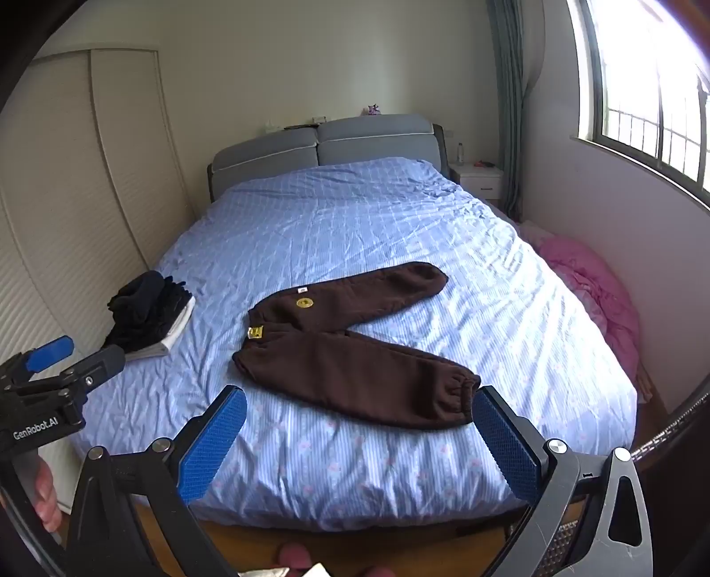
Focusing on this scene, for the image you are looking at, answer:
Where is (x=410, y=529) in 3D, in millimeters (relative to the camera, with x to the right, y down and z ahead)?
(116, 502, 450)

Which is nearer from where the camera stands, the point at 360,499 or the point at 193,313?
the point at 360,499

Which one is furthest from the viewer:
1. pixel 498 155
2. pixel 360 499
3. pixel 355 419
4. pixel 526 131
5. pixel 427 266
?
pixel 498 155

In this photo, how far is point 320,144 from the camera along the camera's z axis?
1.813 m

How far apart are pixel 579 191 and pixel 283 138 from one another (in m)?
2.144

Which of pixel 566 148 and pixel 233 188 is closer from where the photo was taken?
pixel 566 148

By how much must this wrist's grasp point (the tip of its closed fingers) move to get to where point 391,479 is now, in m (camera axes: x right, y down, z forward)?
(0.057, 0.269, 0.277)

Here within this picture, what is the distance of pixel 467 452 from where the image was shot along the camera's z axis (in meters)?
0.411

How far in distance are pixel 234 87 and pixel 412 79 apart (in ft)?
4.971

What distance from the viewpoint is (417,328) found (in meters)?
0.634

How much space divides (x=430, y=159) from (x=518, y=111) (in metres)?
0.854

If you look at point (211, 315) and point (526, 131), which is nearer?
point (211, 315)

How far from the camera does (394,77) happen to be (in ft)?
5.450

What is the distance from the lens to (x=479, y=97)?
1.712 metres

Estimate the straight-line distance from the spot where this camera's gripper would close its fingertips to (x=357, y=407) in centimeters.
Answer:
38.7

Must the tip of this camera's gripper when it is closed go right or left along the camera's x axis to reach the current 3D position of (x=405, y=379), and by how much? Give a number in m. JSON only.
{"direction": "right", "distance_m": 0.093}

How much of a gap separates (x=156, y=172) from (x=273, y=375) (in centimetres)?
234.0

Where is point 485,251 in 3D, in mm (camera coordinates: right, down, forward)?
(430, -179, 848)

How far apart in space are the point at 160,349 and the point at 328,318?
52.4cm

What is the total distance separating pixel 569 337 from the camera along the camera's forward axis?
0.533m

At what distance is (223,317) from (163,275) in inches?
24.62

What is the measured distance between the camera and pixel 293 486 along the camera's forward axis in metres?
0.414

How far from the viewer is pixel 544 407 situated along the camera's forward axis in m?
0.431

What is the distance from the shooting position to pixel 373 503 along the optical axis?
399 mm

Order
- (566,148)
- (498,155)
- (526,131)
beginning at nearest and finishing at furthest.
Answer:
(566,148), (526,131), (498,155)

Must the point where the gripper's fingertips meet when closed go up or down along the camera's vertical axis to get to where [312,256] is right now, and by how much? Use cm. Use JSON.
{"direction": "up", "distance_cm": 20.2}

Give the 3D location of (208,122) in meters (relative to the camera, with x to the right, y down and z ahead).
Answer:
(-1.345, -1.638, 1.779)
